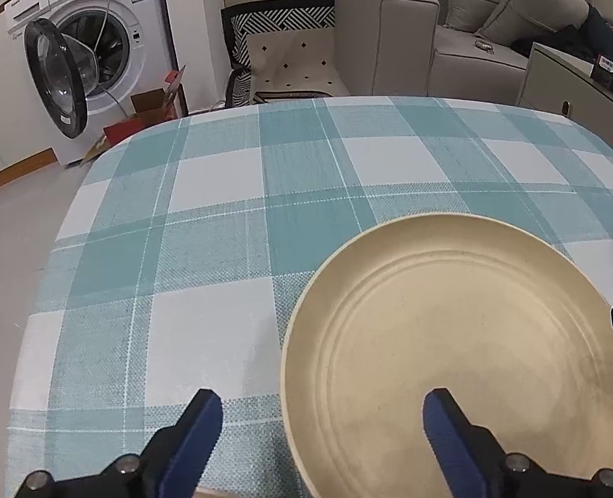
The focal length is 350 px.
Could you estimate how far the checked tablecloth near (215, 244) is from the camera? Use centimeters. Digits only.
22.6
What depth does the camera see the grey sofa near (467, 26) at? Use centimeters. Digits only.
116.0
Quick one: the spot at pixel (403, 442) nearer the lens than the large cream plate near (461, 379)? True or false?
true
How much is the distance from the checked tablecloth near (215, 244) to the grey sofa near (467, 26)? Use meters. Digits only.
1.559
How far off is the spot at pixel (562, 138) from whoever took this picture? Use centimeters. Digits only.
34.9
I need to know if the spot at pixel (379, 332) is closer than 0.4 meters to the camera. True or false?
true
